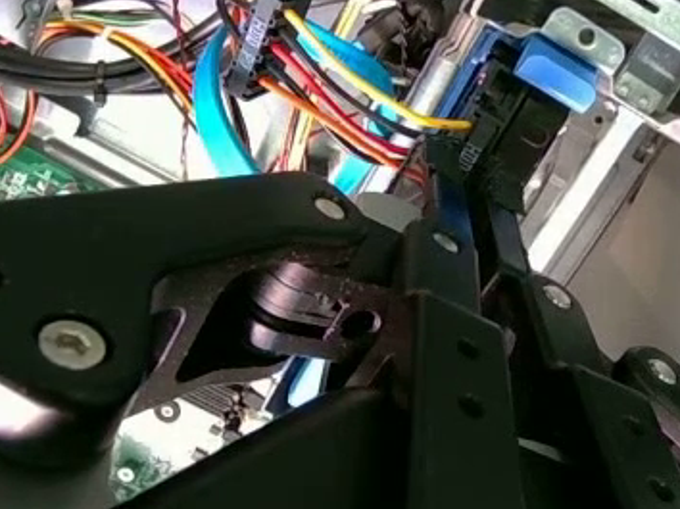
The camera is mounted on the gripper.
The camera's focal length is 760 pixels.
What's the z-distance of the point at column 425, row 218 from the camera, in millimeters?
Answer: Maybe 132 mm.
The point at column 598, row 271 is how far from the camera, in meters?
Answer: Its depth is about 0.307 m.
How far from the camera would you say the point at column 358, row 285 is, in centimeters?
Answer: I'd say 11.1 cm.
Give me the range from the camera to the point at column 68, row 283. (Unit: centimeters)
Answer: The point at column 68, row 283 sits about 7.7 cm away.
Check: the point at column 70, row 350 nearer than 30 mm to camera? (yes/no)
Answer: No.
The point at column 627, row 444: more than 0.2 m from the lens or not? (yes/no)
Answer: No.
